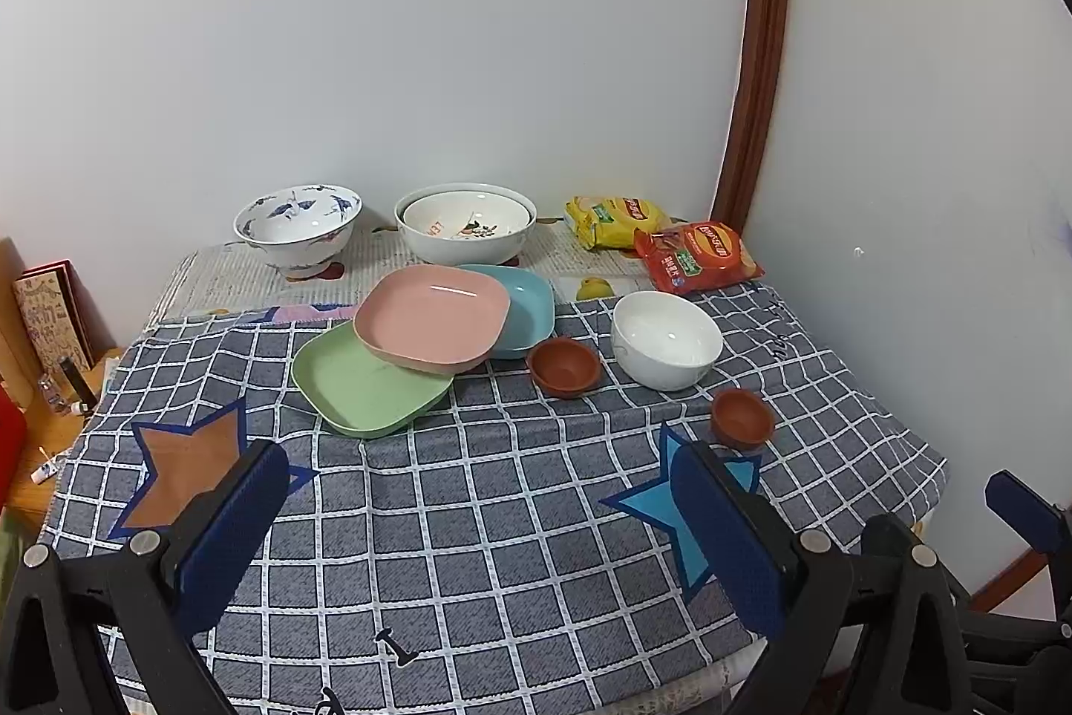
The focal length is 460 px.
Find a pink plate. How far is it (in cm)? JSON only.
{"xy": [433, 318], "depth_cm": 47.5}
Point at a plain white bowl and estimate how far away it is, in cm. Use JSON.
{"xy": [667, 342], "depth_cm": 48.1}
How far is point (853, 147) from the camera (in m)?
0.50
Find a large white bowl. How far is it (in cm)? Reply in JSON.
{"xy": [296, 242], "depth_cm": 51.4}
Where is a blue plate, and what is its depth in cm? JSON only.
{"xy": [531, 295], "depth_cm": 54.9}
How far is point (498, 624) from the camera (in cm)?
26.3
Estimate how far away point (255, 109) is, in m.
0.57
